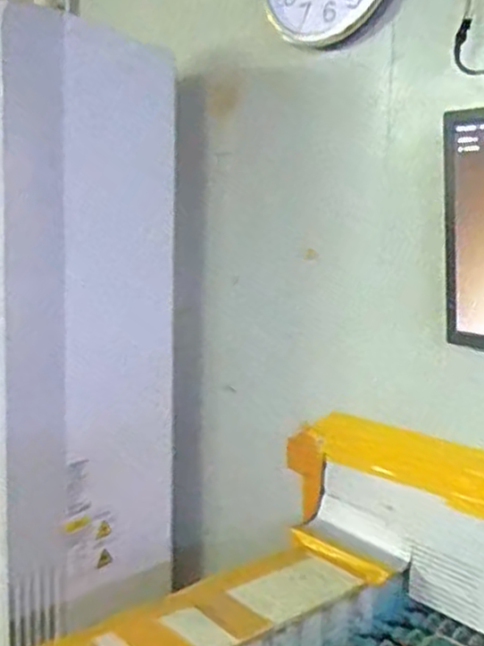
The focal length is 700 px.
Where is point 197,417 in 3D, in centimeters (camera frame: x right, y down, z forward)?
(-8.5, 18.0, 135.6)

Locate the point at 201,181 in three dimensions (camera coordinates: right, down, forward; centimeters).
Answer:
(-7.5, -26.0, 128.2)

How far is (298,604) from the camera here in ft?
3.24

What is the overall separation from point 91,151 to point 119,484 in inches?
21.89

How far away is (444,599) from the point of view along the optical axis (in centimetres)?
102.8

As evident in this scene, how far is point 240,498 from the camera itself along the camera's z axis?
1308 mm

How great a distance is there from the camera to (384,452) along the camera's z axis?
1101 mm

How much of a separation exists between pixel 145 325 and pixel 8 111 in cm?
42.7

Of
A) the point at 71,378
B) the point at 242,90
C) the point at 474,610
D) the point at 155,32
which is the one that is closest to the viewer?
the point at 474,610

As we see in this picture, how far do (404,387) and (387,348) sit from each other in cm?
6.4

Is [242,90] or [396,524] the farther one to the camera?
[242,90]

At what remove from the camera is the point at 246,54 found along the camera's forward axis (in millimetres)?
1206

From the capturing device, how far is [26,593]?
44.01 inches

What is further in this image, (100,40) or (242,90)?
(242,90)

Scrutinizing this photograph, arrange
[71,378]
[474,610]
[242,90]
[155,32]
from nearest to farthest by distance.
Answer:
[474,610]
[71,378]
[242,90]
[155,32]

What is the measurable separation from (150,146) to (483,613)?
2.831 ft

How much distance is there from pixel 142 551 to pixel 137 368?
12.65 inches

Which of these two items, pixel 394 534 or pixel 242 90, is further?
pixel 242 90

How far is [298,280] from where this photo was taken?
1211mm

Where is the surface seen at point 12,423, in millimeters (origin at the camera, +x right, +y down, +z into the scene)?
(-347, 150, 1063)

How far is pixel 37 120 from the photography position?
0.98 m

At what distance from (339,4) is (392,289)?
0.43 meters

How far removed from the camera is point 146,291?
4.025 ft
